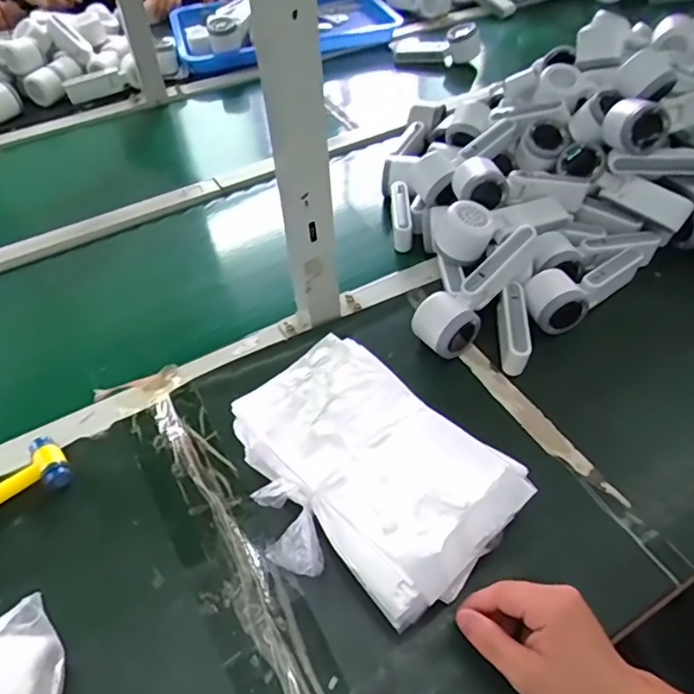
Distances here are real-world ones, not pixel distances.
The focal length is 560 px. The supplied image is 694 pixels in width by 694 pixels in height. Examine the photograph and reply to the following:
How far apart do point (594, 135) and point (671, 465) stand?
40.8cm

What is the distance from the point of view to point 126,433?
0.580 metres

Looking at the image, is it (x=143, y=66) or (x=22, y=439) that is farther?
(x=143, y=66)

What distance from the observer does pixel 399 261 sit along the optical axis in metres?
0.789

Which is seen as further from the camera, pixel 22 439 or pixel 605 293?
pixel 605 293

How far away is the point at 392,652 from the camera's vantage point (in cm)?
44.0

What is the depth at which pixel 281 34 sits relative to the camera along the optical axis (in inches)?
16.60

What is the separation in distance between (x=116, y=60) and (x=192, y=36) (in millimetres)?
157

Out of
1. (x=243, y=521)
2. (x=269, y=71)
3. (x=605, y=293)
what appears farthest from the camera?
(x=605, y=293)

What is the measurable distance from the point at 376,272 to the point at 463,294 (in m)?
0.217

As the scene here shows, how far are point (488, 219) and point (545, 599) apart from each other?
1.313ft

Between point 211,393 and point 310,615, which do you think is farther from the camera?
point 211,393

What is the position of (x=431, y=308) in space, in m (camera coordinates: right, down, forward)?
(0.091, -0.041, 0.608)

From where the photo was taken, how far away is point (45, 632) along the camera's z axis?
421 mm

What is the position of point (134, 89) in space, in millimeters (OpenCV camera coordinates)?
(-402, -487, 1067)

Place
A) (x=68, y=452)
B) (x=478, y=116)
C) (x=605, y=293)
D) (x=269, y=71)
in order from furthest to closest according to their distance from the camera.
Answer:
1. (x=478, y=116)
2. (x=605, y=293)
3. (x=68, y=452)
4. (x=269, y=71)

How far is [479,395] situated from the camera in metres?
0.602

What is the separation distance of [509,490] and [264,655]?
0.775 ft

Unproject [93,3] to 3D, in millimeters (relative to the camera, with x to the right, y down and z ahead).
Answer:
(-563, -764, 1253)

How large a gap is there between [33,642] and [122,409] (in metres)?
0.243

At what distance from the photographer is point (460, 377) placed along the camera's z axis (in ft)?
2.014

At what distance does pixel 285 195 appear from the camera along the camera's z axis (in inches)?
21.39

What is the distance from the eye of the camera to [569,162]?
729mm
